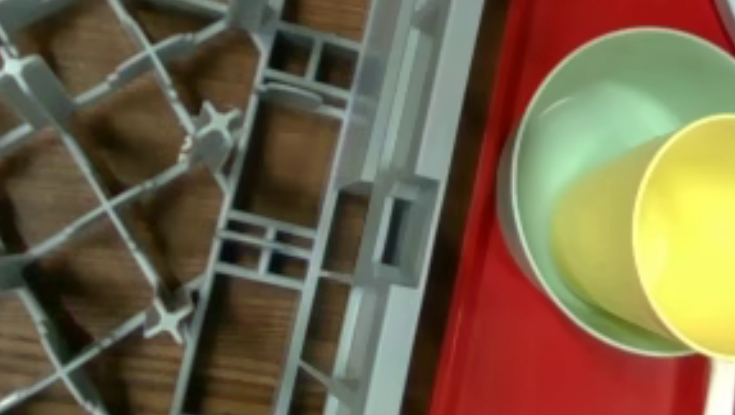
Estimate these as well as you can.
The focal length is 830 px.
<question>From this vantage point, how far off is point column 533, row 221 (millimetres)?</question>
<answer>approx. 328 mm</answer>
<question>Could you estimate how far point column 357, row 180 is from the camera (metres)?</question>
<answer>approx. 0.275 m</answer>
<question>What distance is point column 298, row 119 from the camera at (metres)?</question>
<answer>approx. 0.315 m</answer>
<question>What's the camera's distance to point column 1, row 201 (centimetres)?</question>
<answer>approx. 29.0 cm</answer>
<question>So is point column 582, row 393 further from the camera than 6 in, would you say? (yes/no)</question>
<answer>yes</answer>
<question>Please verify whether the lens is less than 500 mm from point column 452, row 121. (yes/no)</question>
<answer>yes</answer>
